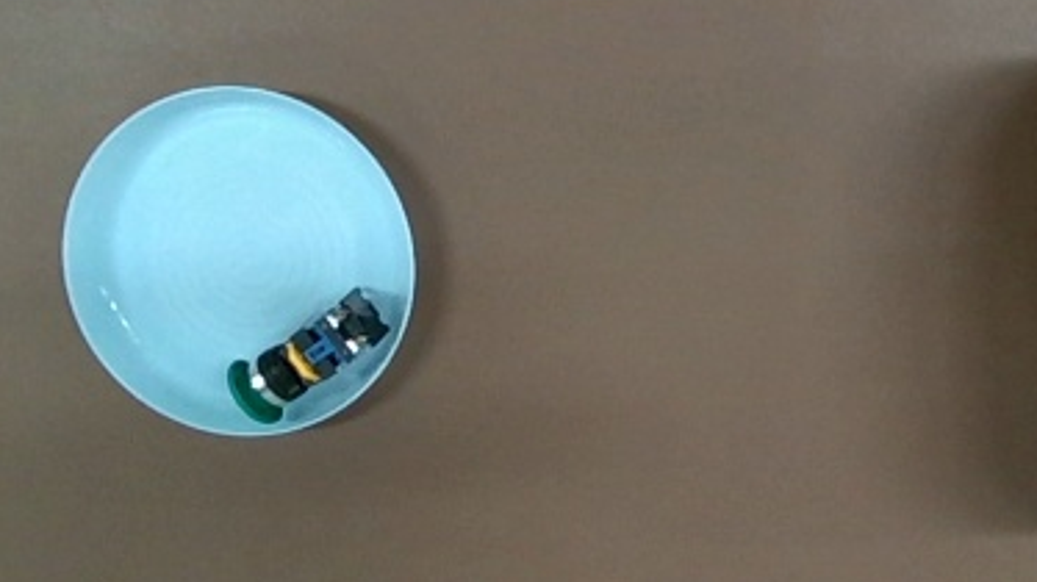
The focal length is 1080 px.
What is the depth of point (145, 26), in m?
0.56
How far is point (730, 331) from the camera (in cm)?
57.7
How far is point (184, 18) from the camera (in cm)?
55.9
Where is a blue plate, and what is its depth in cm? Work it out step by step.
Pixel: (228, 209)
Edge pixels: (65, 260), (414, 260)
Size in pixels = 414 - 65 = 349 px
Physical size ≈ 18.7 cm
Depth = focal length * physical size / size in pixels = 1080 * 18.7 / 349 = 57.9 cm
